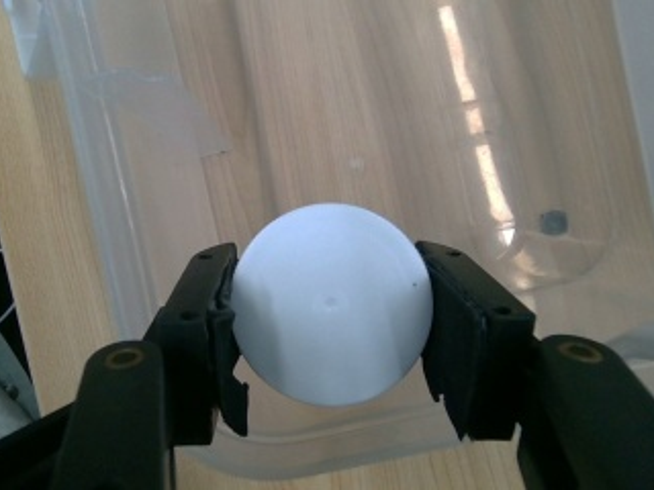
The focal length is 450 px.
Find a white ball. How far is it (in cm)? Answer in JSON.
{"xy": [330, 280], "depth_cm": 8.7}
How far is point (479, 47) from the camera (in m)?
0.20
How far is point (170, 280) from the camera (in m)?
0.20
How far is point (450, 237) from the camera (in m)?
0.20
